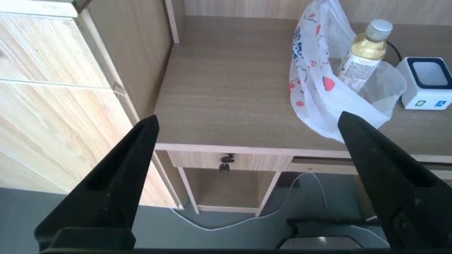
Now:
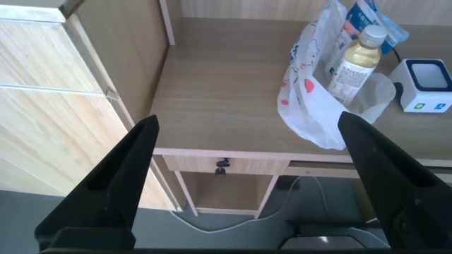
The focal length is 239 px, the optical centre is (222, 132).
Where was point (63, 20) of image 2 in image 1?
[75, 15]
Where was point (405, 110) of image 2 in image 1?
[406, 107]
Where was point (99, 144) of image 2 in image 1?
[104, 140]
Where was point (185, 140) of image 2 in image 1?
[190, 136]
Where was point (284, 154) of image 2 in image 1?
[288, 150]
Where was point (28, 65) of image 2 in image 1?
[38, 60]
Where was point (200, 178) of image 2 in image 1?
[203, 175]
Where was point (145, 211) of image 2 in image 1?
[147, 208]
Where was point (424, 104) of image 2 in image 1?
[424, 101]
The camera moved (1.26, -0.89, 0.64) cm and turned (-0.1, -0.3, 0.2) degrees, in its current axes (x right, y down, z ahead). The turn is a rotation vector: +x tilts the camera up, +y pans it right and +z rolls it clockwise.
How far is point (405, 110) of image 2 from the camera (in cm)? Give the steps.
In image 1: (406, 107)
Lens distortion: small
Without the rotation = (406, 107) rotated by (0.1, 0.3, -0.2) degrees = (408, 106)
Disparity in y = 106 - 110 = -4 px, too small to triangulate
Depth by eye ≈ 50.9 cm
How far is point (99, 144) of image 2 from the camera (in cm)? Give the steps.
In image 1: (104, 140)
Lens distortion: small
Without the rotation = (104, 140) rotated by (0.1, 0.3, -0.2) degrees = (106, 140)
Disparity in x = 106 - 99 = 7 px, too small to triangulate
Depth by eye ≈ 55.7 cm
